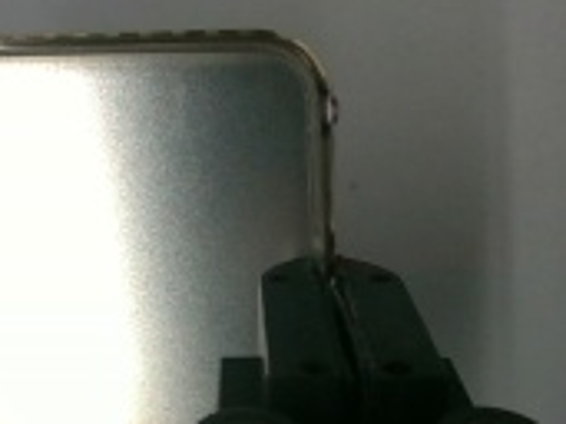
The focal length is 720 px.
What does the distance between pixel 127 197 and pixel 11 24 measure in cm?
12.3

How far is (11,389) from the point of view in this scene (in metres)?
0.103

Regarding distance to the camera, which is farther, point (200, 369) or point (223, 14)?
point (223, 14)

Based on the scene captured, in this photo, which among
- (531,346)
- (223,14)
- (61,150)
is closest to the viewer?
(61,150)

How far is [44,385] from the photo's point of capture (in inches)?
4.01

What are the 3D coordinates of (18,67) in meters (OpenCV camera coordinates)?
(-0.036, -0.019, 0.096)

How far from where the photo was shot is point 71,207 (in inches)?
3.85

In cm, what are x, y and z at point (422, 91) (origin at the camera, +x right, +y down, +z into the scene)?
(2.9, -2.5, 15.5)

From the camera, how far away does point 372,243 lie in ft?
0.519

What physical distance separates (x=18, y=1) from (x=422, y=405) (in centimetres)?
17.0

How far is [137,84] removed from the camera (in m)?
0.095

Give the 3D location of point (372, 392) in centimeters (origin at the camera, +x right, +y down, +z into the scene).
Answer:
(0.9, 1.8, 7.1)

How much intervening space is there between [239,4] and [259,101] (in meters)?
0.082

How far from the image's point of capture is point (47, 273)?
0.100m

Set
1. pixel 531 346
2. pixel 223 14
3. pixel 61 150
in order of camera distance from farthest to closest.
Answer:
pixel 223 14, pixel 531 346, pixel 61 150

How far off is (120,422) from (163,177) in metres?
0.036

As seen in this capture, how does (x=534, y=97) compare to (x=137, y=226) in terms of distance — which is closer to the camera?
(x=137, y=226)

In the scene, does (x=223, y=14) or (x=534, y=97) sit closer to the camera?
(x=534, y=97)

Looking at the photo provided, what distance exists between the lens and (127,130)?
0.096 metres

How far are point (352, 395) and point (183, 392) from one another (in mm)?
35

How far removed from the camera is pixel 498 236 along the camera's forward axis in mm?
148

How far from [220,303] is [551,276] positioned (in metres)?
0.077

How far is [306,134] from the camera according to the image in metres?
0.097
